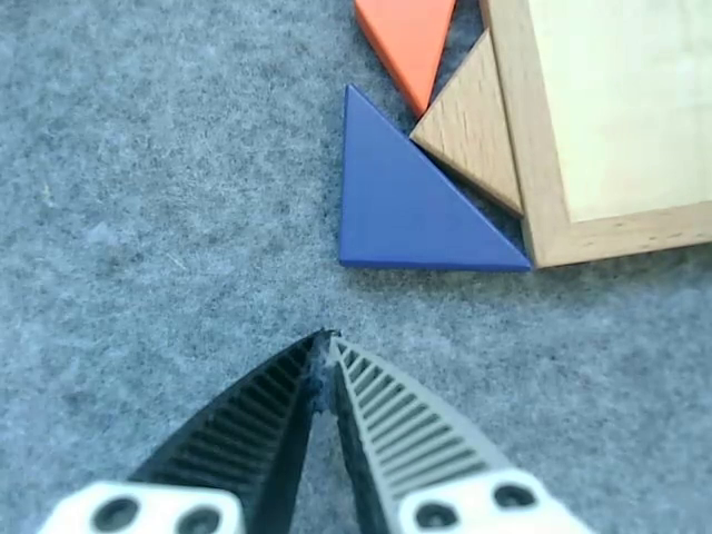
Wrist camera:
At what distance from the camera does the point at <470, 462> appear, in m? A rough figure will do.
about 0.08 meters

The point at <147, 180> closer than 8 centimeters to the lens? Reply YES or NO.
NO

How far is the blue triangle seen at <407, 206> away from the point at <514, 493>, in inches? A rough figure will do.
about 3 inches

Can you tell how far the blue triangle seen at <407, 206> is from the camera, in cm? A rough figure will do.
about 12 centimeters

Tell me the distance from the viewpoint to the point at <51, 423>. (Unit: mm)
about 137 millimeters

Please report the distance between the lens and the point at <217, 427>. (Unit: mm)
about 92 millimeters

